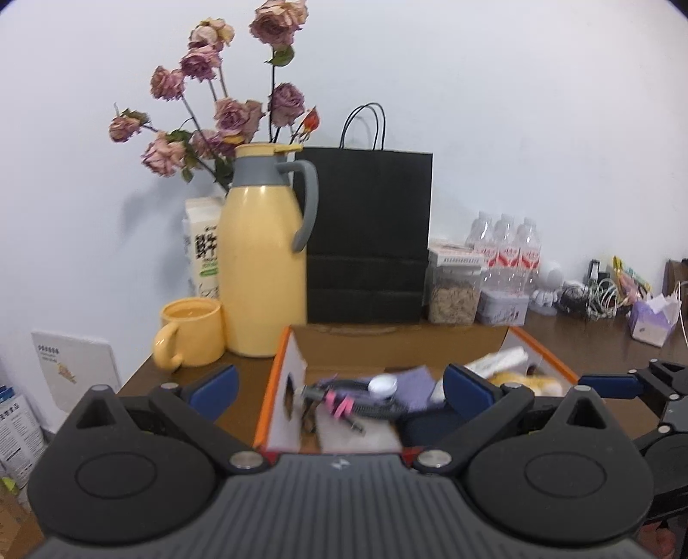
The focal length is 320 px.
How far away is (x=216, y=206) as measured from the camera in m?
0.515

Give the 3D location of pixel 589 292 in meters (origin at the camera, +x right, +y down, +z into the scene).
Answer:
(0.651, 0.014, 0.661)

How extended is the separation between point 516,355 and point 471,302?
0.312 m

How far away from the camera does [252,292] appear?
0.440 meters

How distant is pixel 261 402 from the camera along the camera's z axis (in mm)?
364

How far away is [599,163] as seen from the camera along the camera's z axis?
634 mm

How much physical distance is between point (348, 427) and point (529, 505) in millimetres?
239

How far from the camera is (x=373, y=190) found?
555 mm

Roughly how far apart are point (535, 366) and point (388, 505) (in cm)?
39.8

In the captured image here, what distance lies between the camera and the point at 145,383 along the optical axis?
367 mm

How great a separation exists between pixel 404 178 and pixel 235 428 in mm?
475

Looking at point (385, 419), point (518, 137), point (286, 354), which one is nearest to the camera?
point (385, 419)

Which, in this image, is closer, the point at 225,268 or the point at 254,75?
the point at 225,268

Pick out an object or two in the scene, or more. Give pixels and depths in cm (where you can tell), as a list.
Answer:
- yellow mug (188, 337): 41.0 cm
- pink tie (336, 404)
- black paper bag (369, 236): 57.6 cm
- seed jar (453, 285): 58.9 cm
- white cap (384, 384): 32.5 cm
- yellow thermos jug (262, 262): 43.2 cm

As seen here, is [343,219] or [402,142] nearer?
[343,219]

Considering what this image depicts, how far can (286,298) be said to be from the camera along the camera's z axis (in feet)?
1.508

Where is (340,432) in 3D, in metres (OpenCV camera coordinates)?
(-0.001, 0.126, 0.259)

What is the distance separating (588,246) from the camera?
70.2 cm
